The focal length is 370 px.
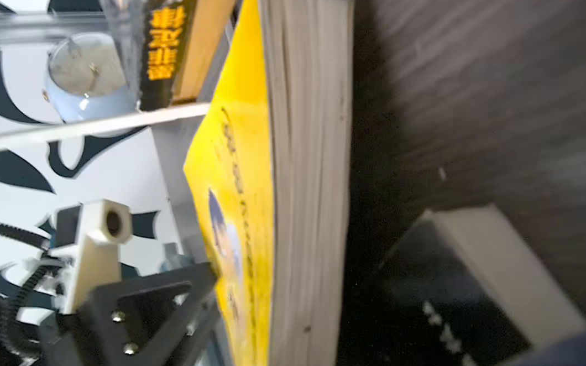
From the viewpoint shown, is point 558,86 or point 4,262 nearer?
point 558,86

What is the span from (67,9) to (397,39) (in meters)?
0.644

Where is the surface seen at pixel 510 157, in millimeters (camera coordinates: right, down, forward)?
(40, -4, 68)

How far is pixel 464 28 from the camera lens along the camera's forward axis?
7.1cm

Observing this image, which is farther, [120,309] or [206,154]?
[120,309]

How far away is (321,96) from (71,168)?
60.6 cm

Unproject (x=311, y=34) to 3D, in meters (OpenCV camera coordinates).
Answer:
(0.004, -0.028, 0.075)

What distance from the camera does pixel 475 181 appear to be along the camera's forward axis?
0.076 meters

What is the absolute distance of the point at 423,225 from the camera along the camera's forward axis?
0.220 feet

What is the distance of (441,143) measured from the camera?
0.082 metres

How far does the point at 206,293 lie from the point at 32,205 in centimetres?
44.7

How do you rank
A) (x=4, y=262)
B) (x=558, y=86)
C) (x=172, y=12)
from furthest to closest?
1. (x=4, y=262)
2. (x=172, y=12)
3. (x=558, y=86)

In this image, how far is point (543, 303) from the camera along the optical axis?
0.198 feet

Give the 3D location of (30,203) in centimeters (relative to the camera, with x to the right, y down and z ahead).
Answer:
(-37.6, 2.7, 55.0)

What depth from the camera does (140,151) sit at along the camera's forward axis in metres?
0.617

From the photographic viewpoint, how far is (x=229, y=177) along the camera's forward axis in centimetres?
16.6

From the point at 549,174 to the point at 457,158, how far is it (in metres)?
0.019

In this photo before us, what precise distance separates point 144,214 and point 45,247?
330mm

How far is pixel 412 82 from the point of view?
0.086 meters

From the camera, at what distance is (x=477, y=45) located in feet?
0.226

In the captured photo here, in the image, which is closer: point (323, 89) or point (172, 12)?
point (323, 89)

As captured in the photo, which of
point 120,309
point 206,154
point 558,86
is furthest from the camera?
point 120,309

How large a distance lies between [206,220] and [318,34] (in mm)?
189
